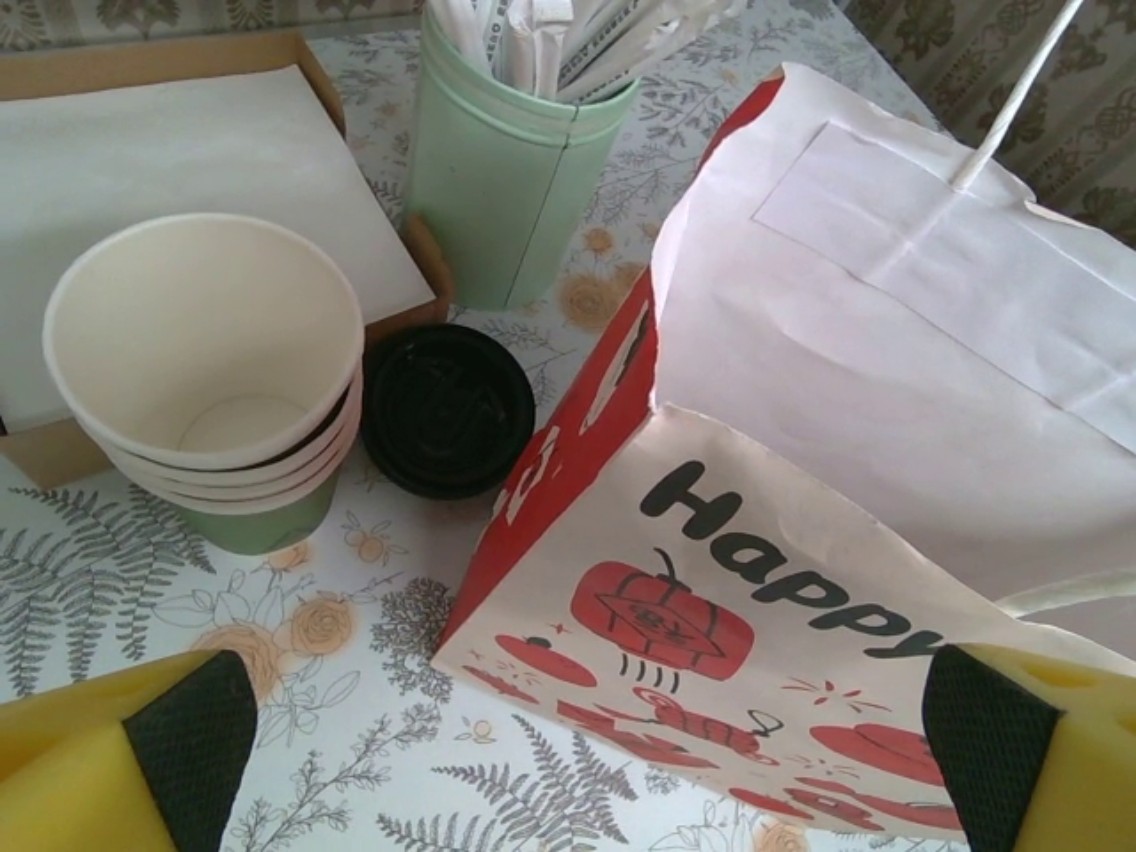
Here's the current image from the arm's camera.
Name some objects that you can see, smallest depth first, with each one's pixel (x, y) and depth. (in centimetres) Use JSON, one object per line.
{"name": "red white paper bag", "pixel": [851, 402], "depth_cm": 25.5}
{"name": "white paper cup", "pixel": [203, 341], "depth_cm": 26.6}
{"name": "cardboard box", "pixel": [54, 455], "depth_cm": 29.4}
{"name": "green cylindrical container", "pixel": [503, 178], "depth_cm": 33.7}
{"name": "white paper sheet", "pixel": [77, 171], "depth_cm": 35.0}
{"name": "black plastic lid", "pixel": [448, 412], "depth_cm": 37.0}

